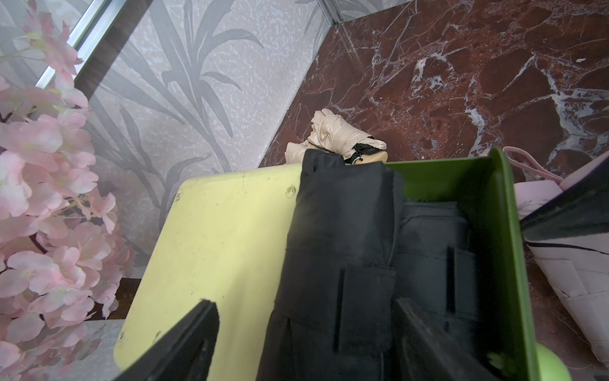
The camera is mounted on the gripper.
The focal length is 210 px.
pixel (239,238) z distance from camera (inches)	6
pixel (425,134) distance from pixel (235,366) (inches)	15
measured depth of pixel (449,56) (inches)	15
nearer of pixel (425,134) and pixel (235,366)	pixel (235,366)
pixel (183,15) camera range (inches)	18
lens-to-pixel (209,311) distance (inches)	4
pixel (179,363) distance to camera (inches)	3
